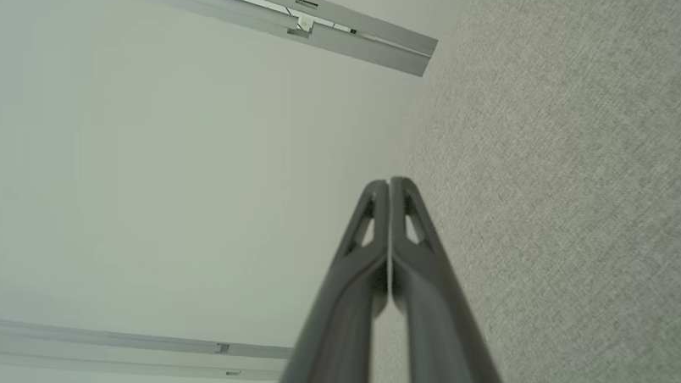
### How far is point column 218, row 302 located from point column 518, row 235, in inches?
41.5 in

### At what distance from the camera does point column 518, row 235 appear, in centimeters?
21.9 cm

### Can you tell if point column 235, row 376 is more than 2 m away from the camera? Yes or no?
No

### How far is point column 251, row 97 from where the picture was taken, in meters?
0.764 m

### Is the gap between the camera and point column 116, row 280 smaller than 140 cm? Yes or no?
Yes

